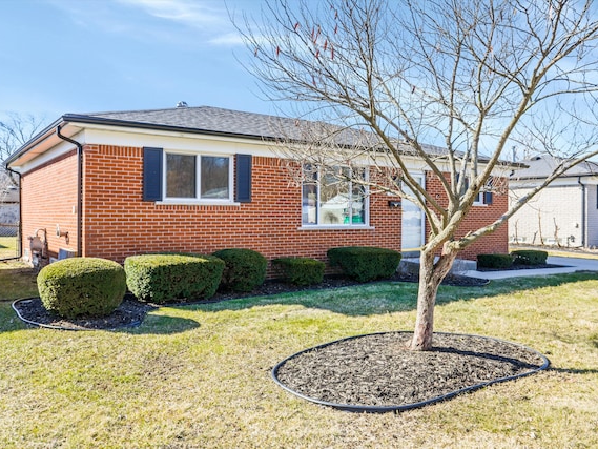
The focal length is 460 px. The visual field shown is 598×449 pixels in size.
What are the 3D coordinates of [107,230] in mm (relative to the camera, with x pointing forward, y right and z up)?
(8389, -3446, -114)

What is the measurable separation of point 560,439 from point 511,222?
20.8m

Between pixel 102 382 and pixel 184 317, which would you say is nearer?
pixel 102 382

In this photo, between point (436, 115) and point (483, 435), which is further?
point (436, 115)

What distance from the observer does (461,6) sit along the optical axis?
14.3 feet

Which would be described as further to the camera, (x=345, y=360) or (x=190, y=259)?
(x=190, y=259)

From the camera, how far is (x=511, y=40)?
4553 millimetres

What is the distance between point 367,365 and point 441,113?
9.11ft

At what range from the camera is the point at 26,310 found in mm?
6817

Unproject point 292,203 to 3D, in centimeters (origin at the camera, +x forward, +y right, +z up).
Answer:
(1041, -14, 47)

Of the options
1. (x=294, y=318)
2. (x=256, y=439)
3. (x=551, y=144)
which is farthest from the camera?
(x=294, y=318)

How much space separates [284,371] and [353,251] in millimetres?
5823

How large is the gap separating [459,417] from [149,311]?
16.2ft

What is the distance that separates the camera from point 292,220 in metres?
10.4

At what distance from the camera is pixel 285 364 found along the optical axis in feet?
15.1

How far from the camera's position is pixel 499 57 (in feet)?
14.9

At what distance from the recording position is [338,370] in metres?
4.34

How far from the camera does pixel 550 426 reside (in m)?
3.31

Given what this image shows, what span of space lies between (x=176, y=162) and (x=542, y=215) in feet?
59.4

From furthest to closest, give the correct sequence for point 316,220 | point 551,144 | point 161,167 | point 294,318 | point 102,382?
1. point 316,220
2. point 161,167
3. point 294,318
4. point 551,144
5. point 102,382

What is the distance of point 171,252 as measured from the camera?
27.7 feet

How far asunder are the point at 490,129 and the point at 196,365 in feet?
13.8

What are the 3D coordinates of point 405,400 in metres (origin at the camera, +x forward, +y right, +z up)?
(3.70, 0.86, -1.41)
